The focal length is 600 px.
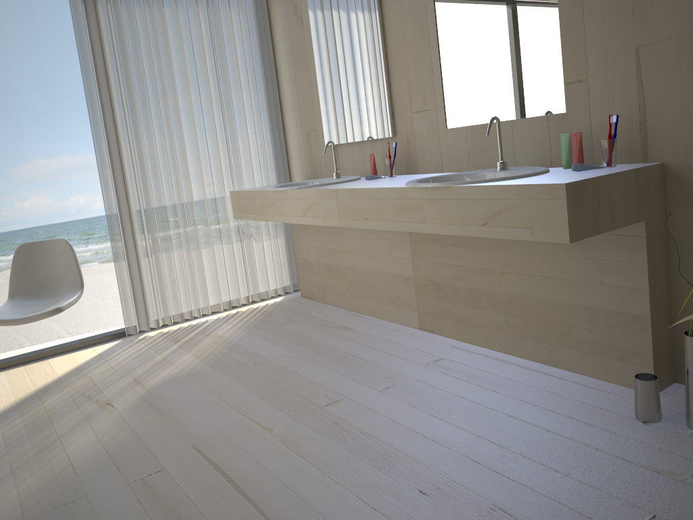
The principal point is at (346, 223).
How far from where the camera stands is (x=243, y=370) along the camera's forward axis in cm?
275

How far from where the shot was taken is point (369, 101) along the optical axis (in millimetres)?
3226

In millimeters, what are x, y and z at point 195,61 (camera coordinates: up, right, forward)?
(979, -914, 3621)

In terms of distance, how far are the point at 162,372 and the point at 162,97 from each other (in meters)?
1.62

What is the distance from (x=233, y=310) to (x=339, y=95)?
1.54 meters

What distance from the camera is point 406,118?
9.98ft

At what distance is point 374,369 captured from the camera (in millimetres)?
2571

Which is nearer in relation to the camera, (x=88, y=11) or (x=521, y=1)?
(x=521, y=1)

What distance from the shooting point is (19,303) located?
2937 mm

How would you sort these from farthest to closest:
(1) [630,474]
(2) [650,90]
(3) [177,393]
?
(3) [177,393] > (2) [650,90] > (1) [630,474]

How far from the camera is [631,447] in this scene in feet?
5.67

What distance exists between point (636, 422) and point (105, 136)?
2959mm

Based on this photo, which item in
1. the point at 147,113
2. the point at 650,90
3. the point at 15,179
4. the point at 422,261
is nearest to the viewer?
the point at 650,90

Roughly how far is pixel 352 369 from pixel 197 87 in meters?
2.02

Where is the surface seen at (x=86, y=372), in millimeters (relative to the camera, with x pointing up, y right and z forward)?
(-742, -1301, 3004)

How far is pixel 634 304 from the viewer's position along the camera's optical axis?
2.03 meters

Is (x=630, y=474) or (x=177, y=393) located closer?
(x=630, y=474)

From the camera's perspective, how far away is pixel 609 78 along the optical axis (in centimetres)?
211

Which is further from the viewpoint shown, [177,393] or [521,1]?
[177,393]

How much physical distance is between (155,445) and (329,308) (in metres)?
1.67

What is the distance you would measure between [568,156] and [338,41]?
165cm

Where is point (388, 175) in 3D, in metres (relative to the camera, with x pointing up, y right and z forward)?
(0.25, 0.22, 3.05)

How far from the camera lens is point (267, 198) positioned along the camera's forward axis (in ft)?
10.8
